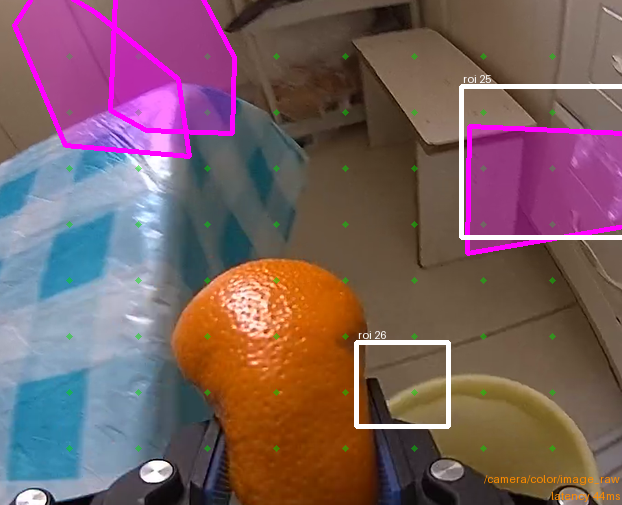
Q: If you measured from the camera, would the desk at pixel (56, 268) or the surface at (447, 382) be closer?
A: desk at pixel (56, 268)
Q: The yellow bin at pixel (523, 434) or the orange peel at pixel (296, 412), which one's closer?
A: orange peel
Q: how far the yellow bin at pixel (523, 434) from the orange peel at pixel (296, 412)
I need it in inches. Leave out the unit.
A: 12.4
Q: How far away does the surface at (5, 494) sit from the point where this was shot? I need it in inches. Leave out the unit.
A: 5.5
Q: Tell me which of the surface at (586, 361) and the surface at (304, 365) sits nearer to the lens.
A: surface at (304, 365)
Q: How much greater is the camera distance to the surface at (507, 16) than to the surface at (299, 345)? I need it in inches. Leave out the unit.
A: 15.6
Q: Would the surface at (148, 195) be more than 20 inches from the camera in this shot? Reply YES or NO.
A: NO.
